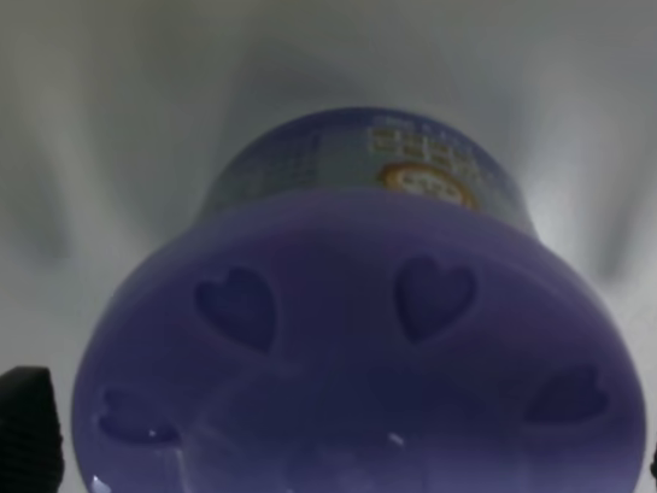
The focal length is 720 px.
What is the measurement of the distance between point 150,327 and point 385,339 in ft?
0.09

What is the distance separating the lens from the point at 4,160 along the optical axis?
136 millimetres

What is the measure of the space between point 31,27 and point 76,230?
0.04 metres

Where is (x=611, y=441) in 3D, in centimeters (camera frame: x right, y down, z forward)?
(3.4, 2.4, 8.8)

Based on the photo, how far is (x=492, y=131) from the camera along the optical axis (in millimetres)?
131

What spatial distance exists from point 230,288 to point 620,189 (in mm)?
86

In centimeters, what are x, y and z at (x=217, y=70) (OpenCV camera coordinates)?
(-1.9, -3.1, 12.7)

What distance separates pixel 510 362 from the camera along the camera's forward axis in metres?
0.08

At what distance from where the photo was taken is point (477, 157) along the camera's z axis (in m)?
0.13

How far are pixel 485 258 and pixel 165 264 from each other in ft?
0.12

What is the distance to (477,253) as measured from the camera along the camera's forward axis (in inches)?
3.06

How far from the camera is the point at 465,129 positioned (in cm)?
13.0

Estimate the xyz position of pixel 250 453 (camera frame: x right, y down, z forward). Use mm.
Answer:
(-10, 26, 91)

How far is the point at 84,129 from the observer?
0.13m

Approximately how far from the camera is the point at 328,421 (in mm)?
88

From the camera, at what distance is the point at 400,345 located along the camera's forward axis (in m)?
0.08

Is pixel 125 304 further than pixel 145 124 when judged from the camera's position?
No

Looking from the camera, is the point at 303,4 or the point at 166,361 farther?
the point at 303,4

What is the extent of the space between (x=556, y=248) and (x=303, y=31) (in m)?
0.06

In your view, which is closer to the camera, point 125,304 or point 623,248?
point 125,304

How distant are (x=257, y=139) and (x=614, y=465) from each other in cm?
7.9
